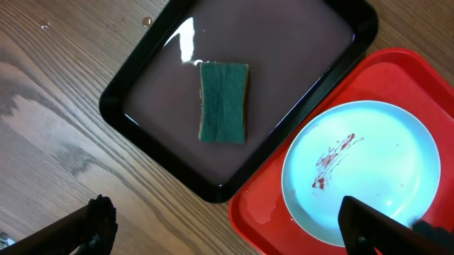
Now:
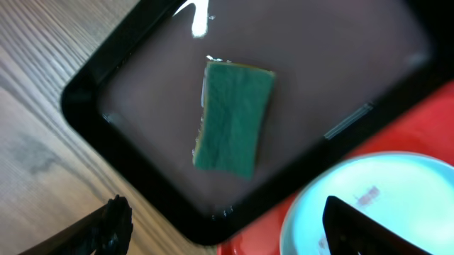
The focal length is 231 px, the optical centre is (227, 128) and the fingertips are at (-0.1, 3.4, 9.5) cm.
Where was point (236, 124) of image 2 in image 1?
[226, 103]
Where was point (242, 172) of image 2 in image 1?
[236, 139]
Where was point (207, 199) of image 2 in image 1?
[214, 171]
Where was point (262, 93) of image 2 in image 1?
[241, 78]
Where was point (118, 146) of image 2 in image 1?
[141, 137]
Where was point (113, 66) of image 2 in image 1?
[132, 77]
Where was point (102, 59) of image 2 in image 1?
[125, 72]
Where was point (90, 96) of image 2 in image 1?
[117, 100]
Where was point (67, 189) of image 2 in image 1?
[102, 183]
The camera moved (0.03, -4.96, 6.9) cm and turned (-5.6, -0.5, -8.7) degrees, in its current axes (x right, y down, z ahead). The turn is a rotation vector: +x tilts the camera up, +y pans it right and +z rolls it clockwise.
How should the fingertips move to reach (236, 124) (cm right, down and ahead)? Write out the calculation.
Same point in image 1: (226, 103)
Lens distortion: small
Corrected for the turn = (226, 103) rotated by (5.6, 0.5, 8.7) degrees = (234, 80)
Disparity in y = 80 - 124 = -44 px
Pixels from centre = 80 - 128 = -48 px
Depth = (focal length * move down - pixels from centre * move ahead) / disparity = (231 * (-4.96) - (-48) * 6.9) / (-44) = (-1145.76 - (-331.2)) / (-44) = -814.56 / (-44) = 18.5 cm
Right of the camera = (x - centre x) * depth / focal length = (236 - 227) * 18.5 / 231 = 0.7 cm
Down from the camera = (y - centre y) * depth / focal length = (124 - 128) * 18.5 / 231 = -0.3 cm
Offset = (right, down, depth) - fingertips = (0.7, -0.3, 18.5) - (-0.1, 3.4, 9.5) = (0.8, -3.7, 9.0) cm
Between the fingers? no
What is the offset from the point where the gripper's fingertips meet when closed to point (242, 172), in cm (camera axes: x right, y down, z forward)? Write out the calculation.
Same point in image 1: (236, 139)
Lens distortion: small
Corrected for the turn = (236, 139) rotated by (5.6, 0.5, 8.7) degrees = (238, 118)
Disparity in y = 118 - 172 = -54 px
Pixels from centre = 118 - 128 = -10 px
Depth = (focal length * move down - pixels from centre * move ahead) / disparity = (231 * (-4.96) - (-10) * 6.9) / (-54) = (-1145.76 - (-69)) / (-54) = -1076.76 / (-54) = 19.9 cm
Right of the camera = (x - centre x) * depth / focal length = (242 - 227) * 19.9 / 231 = 1.3 cm
Down from the camera = (y - centre y) * depth / focal length = (172 - 128) * 19.9 / 231 = 3.8 cm
Offset = (right, down, depth) - fingertips = (1.3, 3.8, 19.9) - (-0.1, 3.4, 9.5) = (1.4, 0.4, 10.4) cm
Between the fingers? no
